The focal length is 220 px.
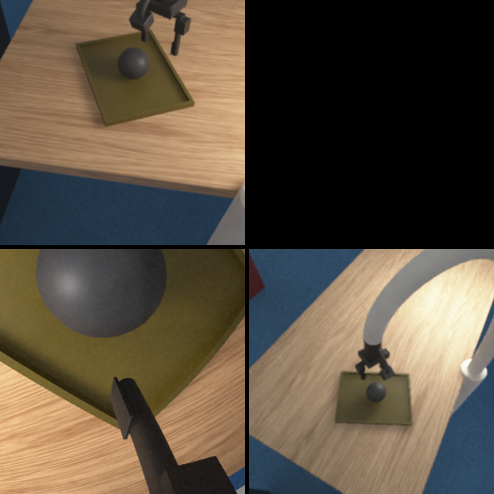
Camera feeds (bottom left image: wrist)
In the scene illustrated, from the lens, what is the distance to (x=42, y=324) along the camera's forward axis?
0.459 feet

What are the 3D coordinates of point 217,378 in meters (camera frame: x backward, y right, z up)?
(-0.220, 0.103, -0.009)

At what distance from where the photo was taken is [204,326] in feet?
0.58

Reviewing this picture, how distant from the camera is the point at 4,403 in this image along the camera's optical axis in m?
0.17

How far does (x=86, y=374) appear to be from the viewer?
17.1cm

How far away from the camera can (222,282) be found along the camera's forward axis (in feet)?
0.53

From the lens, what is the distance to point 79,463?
0.781ft

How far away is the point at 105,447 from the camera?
231 millimetres

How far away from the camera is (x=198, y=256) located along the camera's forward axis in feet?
0.48

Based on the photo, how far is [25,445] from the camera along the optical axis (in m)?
0.20
